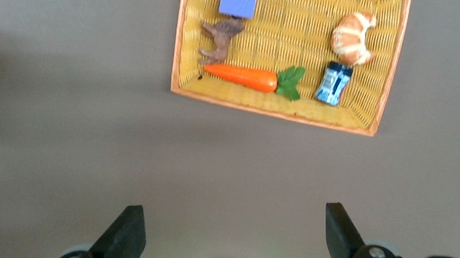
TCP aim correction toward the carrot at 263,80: 0.03 m right / 0.04 m up.
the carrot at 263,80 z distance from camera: 0.58 m.
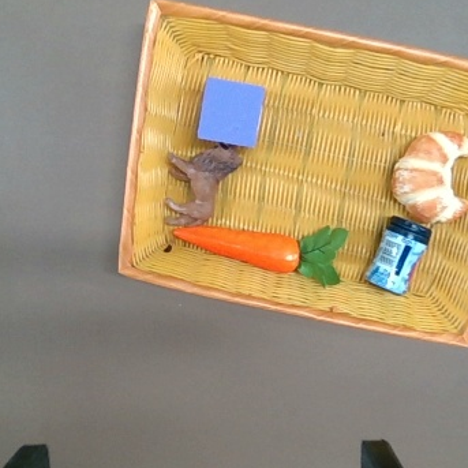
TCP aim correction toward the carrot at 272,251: 0.05 m right / 0.02 m up.
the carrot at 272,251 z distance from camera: 0.58 m.
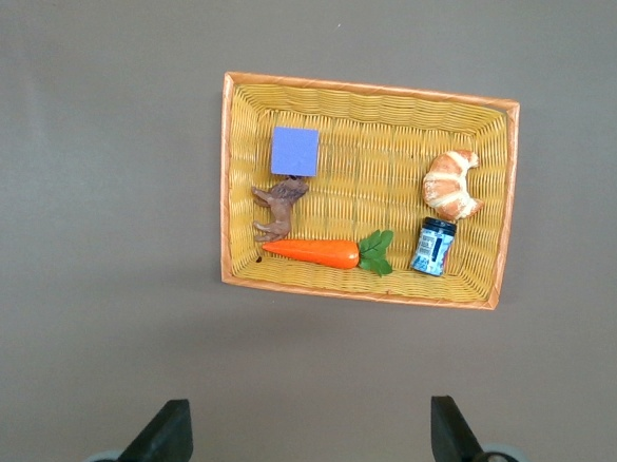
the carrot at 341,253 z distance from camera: 0.59 m.
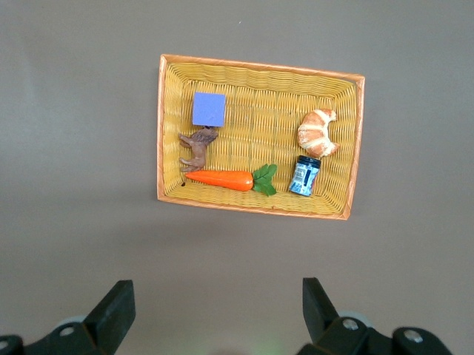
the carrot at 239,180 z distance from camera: 0.59 m.
